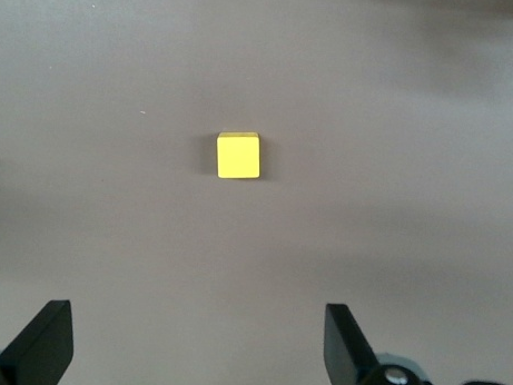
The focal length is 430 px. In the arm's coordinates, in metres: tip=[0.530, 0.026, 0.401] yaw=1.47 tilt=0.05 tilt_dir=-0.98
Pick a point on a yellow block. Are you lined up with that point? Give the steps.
Yellow block: at (239, 147)
Spot straight below the gripper: (231, 162)
Gap right in the image ≈ 0.010 m
Gap up in the image ≈ 0.018 m
Image right, in the arm's axes = (cos(yaw), sin(yaw)) = (cos(1.47), sin(1.47)) = (0.101, 0.995)
Image up, in the arm's axes = (-sin(yaw), cos(yaw)) = (-0.995, 0.101)
Move = gap right · image right + gap up · image up = 0.010 · (0.101, 0.995) + 0.018 · (-0.995, 0.101) = (-0.017, 0.012) m
Goal = tip + move = (0.530, 0.026) + (-0.017, 0.012) = (0.513, 0.038) m
Distance to move = √((-0.017)² + 0.012²) = 0.021 m
Lined up (within 0.02 m)? 0.021 ≥ 0.02, so no
